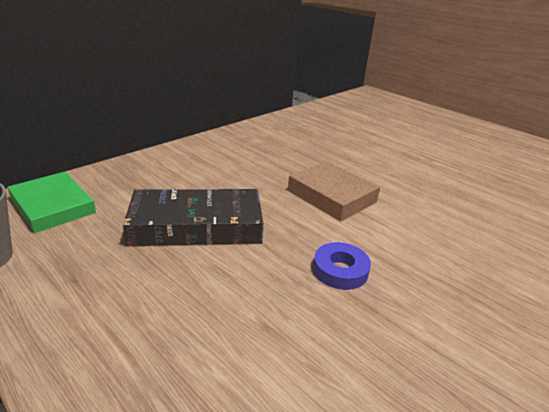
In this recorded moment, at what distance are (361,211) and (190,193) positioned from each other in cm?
26.9

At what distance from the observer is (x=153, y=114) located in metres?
1.16

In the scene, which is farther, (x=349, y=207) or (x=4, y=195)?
(x=349, y=207)

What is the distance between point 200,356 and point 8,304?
0.750 feet

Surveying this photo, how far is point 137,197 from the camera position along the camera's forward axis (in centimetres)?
60.2

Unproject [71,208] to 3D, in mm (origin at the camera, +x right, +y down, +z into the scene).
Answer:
(-287, 3, 596)

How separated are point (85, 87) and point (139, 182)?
0.43 meters

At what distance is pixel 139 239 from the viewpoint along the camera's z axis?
1.835 feet

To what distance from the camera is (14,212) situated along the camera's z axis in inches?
24.17

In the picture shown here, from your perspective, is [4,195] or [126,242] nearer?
[4,195]

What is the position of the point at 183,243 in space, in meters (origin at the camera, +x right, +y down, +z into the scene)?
(-0.123, 0.050, 0.571)

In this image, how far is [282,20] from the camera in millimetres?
1351

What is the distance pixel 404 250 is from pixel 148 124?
2.704 ft

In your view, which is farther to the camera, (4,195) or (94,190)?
(94,190)

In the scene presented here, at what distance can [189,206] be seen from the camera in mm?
591

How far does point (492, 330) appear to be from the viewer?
0.48 meters

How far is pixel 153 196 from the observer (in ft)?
2.00
